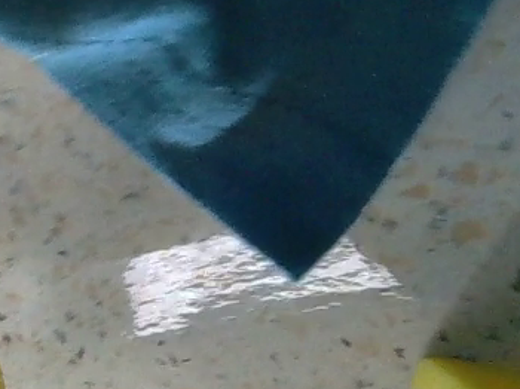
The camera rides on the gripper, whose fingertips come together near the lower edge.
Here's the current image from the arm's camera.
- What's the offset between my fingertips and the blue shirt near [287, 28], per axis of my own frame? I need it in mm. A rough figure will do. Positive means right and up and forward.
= +10, +55, +6
